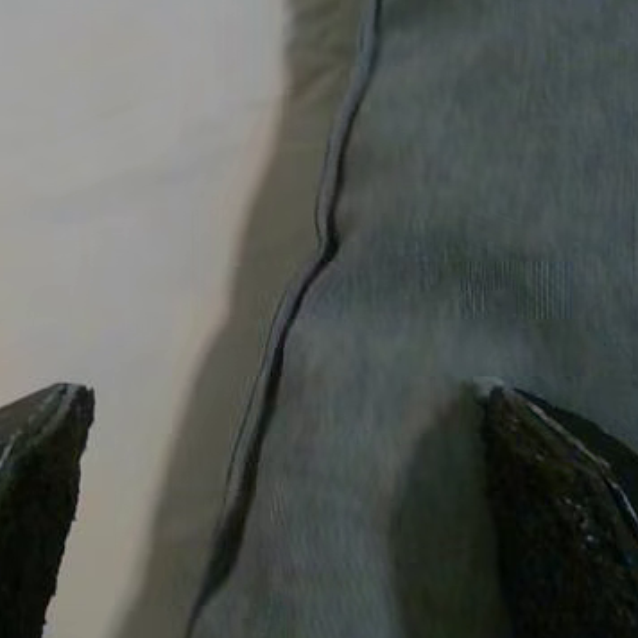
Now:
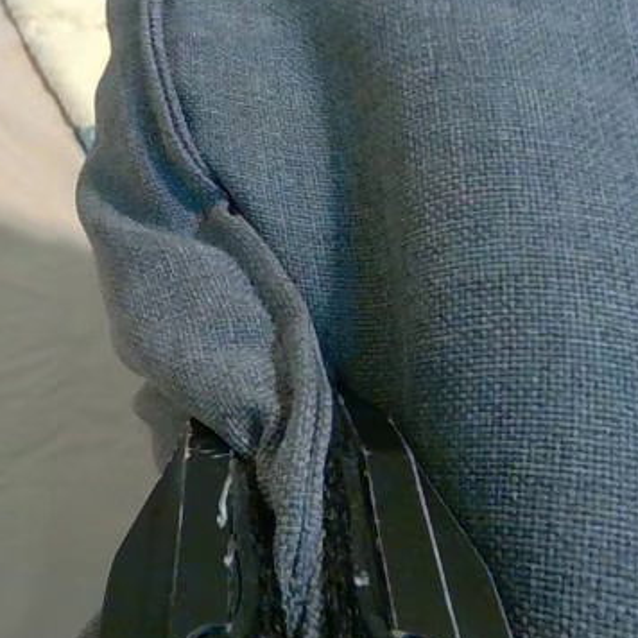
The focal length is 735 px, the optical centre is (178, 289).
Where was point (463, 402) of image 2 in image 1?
moved
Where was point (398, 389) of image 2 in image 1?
moved
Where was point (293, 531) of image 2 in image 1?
moved
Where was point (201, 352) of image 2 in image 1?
moved
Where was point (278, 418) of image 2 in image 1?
moved
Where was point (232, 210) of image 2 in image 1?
moved
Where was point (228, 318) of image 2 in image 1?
moved
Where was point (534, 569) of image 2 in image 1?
moved
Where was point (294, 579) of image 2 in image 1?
moved
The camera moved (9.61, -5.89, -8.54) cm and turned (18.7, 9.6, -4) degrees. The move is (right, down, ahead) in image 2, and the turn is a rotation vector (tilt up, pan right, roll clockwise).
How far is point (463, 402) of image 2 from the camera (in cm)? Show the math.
Same point in image 1: it moved, so can't triangulate
Depth by eye ~ 8.4 cm
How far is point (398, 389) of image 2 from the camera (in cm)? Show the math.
Same point in image 1: it moved, so can't triangulate
Depth by eye ~ 9.1 cm
